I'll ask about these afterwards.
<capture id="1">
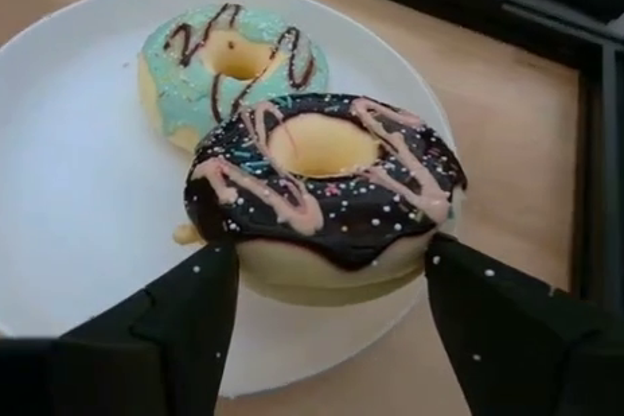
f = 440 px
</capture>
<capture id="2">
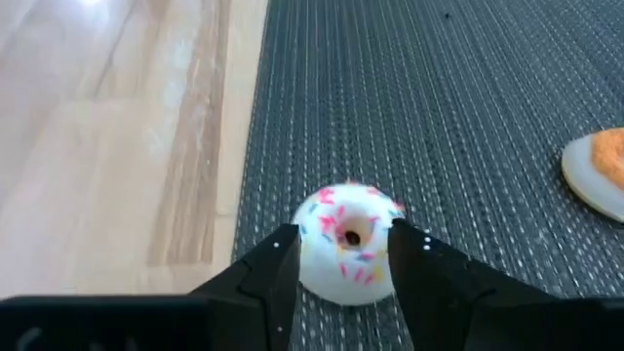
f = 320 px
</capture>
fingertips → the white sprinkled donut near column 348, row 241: 1.6 centimeters
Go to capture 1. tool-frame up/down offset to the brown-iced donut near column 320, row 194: up: 1.6 centimeters
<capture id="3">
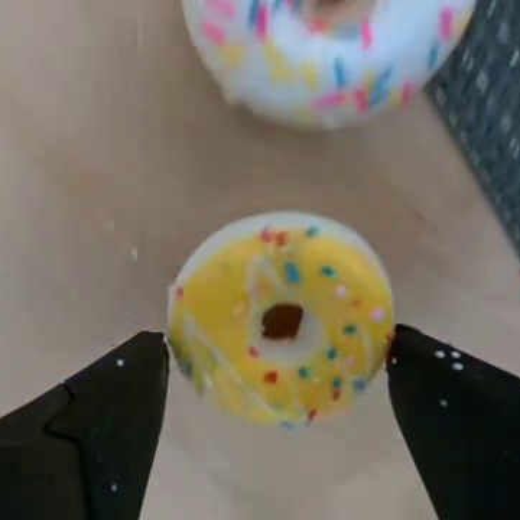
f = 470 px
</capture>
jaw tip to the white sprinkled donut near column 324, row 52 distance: 6.3 centimeters
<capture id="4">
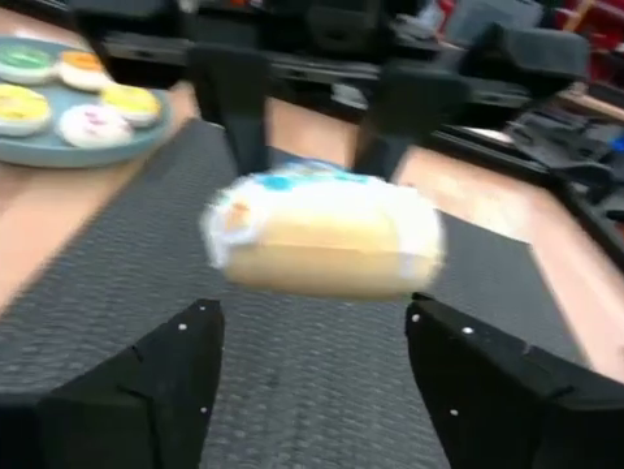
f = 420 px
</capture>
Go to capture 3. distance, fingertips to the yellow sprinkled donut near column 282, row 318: 1.5 centimeters
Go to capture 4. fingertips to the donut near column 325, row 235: 2.2 centimeters
